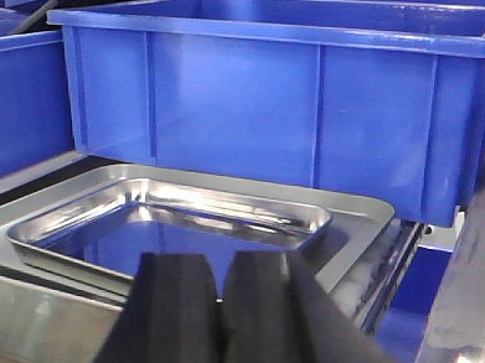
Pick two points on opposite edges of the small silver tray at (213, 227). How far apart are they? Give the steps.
True size ≈ 26.8 cm
Edges: (15, 245), (330, 217)
Size in the image = √((330 − 15)² + (245 − 217)²) = 316 px
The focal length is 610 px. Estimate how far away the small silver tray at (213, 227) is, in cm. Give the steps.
Distance = focal length × true size / size in the image = 610 × 26.8 / 316 = 51.7 cm
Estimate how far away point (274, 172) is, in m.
0.60
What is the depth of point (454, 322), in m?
0.37
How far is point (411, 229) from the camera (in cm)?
54.3
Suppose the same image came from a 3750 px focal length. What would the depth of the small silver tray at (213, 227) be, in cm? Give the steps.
Distance = focal length × true size / size in the image = 3750 × 26.8 / 316 = 318.0 cm
